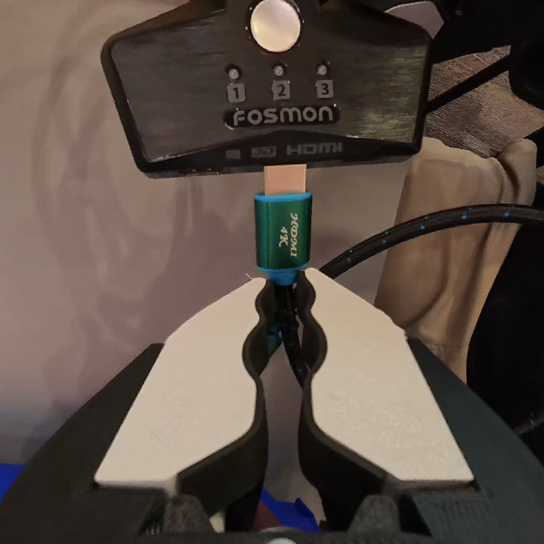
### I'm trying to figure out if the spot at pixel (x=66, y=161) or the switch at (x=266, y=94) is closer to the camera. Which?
the switch at (x=266, y=94)

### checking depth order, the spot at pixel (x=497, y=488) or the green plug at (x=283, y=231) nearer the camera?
the spot at pixel (x=497, y=488)

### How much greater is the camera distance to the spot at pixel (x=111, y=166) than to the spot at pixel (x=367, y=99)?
13.7 cm

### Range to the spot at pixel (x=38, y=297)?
23.8 cm

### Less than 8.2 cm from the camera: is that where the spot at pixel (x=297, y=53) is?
no

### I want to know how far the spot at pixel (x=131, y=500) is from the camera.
5.8 cm

